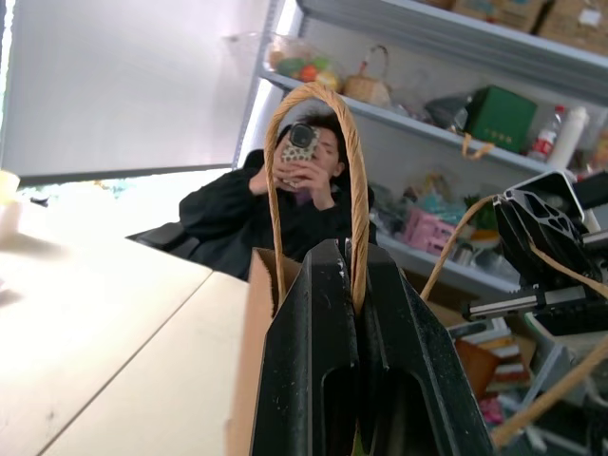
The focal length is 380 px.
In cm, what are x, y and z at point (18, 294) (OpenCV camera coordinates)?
(-34.5, 8.0, 44.7)

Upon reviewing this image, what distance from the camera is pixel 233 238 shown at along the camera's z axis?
0.99m

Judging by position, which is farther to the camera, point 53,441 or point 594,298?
point 53,441

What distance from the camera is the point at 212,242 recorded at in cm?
97.1

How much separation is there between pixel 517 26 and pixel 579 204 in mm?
1368

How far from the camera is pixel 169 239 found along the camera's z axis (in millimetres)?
990

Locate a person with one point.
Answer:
(304,191)

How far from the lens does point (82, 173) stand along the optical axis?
3.329ft

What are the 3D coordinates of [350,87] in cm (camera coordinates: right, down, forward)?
(18.2, -56.2, 148.6)

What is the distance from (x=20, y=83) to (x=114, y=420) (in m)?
0.78

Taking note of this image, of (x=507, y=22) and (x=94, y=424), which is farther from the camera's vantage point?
(x=507, y=22)

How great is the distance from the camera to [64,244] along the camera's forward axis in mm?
583

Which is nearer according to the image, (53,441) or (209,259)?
(53,441)

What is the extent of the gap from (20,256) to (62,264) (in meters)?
0.05

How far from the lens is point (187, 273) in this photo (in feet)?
2.10

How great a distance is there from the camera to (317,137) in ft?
3.07

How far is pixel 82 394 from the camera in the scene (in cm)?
35.1

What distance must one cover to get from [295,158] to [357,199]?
88.9cm
